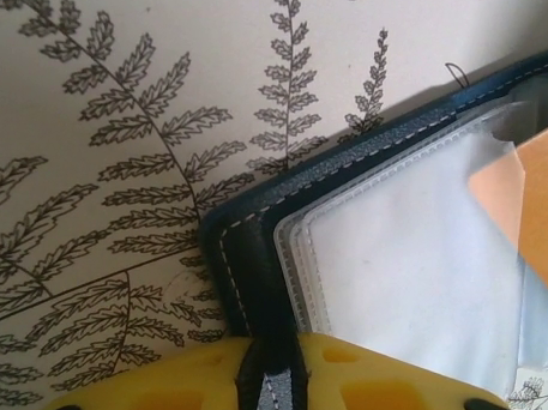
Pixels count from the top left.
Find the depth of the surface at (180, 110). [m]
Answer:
About 0.07 metres from the camera.
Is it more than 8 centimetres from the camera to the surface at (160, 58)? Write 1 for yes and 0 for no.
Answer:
0
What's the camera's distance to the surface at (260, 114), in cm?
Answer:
That's 8 centimetres.
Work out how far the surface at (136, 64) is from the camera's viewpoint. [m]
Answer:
Roughly 0.06 metres.
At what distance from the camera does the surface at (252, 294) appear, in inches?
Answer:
Its depth is about 3 inches.
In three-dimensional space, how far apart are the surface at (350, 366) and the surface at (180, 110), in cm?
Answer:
That's roughly 5 centimetres.
